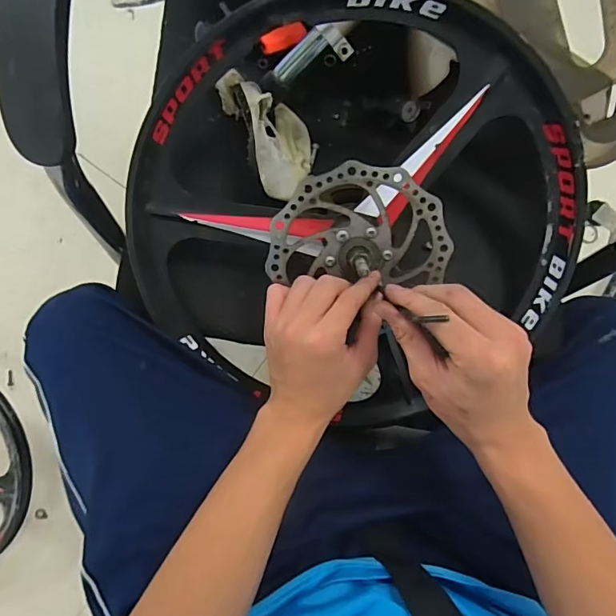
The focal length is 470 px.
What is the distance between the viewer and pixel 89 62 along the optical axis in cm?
102.4

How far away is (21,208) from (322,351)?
0.855 metres

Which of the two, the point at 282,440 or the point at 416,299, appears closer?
the point at 416,299

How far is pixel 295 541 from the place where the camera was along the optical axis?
0.407 m

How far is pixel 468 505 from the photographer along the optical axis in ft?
1.391

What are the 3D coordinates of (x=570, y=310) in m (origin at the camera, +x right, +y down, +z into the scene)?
(0.285, 0.003, 0.507)

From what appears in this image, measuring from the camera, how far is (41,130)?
0.316 meters

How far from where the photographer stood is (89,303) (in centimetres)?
46.6

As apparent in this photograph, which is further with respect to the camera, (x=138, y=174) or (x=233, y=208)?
(x=233, y=208)

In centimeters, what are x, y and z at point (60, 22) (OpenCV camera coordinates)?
(-16.2, -18.7, 30.5)

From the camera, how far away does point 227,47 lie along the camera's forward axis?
14.73 inches

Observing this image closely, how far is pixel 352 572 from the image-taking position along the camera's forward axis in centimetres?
39.4

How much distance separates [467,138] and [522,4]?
111 mm

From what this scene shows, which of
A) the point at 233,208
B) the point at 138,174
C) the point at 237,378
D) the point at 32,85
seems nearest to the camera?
the point at 32,85

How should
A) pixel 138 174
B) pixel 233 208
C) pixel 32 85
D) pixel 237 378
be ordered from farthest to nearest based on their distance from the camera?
pixel 237 378
pixel 233 208
pixel 138 174
pixel 32 85

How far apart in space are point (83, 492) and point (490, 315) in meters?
0.366

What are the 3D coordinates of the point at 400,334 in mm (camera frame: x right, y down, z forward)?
(64, 19, 322)

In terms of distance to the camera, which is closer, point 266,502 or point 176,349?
point 266,502

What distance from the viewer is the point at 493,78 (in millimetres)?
382

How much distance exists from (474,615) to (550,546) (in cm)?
11.3

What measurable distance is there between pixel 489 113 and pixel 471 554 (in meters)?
0.388

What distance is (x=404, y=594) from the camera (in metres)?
0.356
